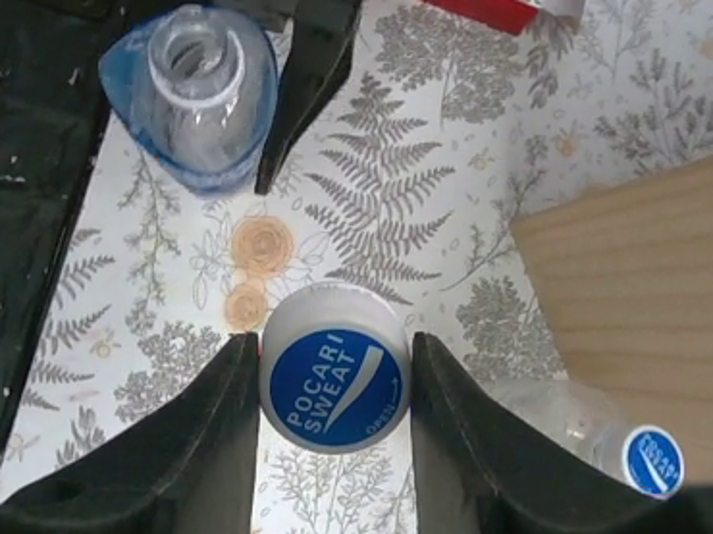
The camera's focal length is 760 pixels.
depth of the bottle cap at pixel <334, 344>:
0.13 m.
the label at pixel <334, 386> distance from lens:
0.14 m.
